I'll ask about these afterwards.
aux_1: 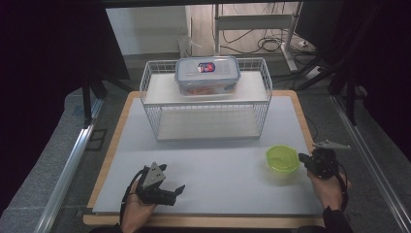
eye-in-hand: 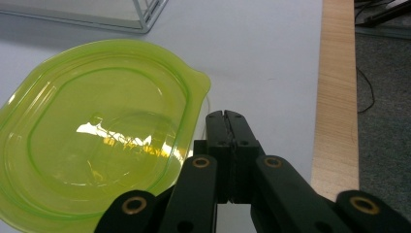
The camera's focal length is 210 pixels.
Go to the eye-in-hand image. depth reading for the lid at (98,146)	16.0 cm.
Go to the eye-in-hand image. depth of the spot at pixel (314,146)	16.5 cm.
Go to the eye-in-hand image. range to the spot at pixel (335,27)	22.6 cm.
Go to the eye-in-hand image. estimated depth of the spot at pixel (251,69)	19.2 cm.
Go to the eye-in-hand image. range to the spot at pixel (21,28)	23.9 cm.
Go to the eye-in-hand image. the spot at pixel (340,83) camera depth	19.2 cm.
